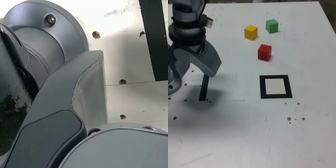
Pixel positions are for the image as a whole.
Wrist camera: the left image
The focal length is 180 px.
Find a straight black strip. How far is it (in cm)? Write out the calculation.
Position in the image: (152, 22)
Edges: (142, 20), (163, 16)
Size in the image = √((163 - 142)² + (20 - 16)²) = 21 px
Real size ≈ 2.0 cm
Depth = focal length × real size / size in the image = 180 × 2.0 / 21 = 17.1 cm
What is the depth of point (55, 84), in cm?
8.7
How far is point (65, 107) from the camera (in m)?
0.075
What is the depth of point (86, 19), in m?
0.191
